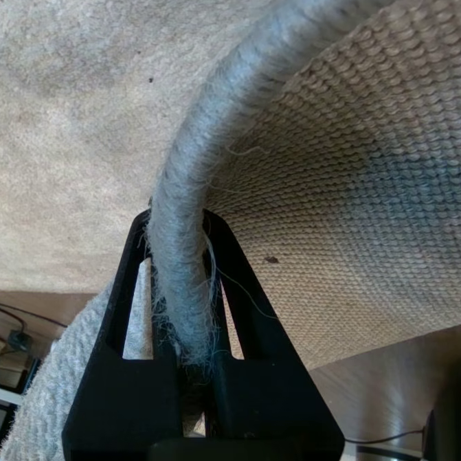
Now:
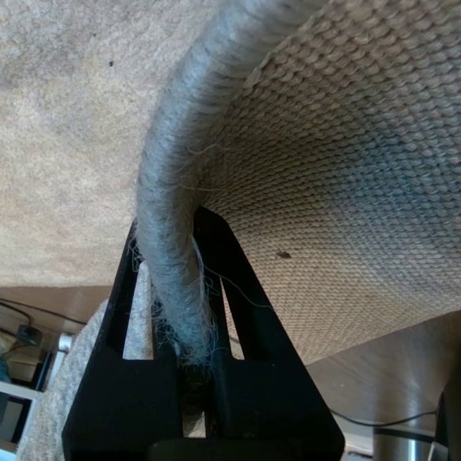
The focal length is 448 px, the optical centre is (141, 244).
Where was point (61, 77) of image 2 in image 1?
[99, 89]
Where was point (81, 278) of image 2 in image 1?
[84, 285]
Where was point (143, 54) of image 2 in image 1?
[184, 73]
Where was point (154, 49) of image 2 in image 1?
[195, 69]
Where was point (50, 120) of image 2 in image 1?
[81, 129]
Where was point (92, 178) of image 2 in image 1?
[113, 188]
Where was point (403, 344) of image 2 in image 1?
[396, 362]
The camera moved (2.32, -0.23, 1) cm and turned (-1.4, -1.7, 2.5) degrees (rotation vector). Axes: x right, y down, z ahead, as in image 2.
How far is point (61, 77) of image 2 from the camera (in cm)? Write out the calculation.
Same point in image 1: (99, 89)
Lens distortion: small
Without the rotation = (99, 89) rotated by (1.4, 1.7, -2.5) degrees = (105, 79)
Disparity in x = 105 - 61 = 44 px
Pixels from centre = 105 - 141 = -36 px
Depth = (focal length * move right - pixels from centre * move ahead) / disparity = (448 * 2.32 - (-36) * 1) / 44 = (1039.36 - (-36)) / 44 = 1075.36 / 44 = 24.4 cm
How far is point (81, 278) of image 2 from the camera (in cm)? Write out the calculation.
Same point in image 1: (84, 285)
Lens distortion: small
Without the rotation = (84, 285) rotated by (1.4, 1.7, -2.5) degrees = (99, 276)
Disparity in x = 99 - 81 = 18 px
Pixels from centre = 99 - 141 = -42 px
Depth = (focal length * move right - pixels from centre * move ahead) / disparity = (448 * 2.32 - (-42) * 1) / 18 = (1039.36 - (-42)) / 18 = 1081.36 / 18 = 60.1 cm
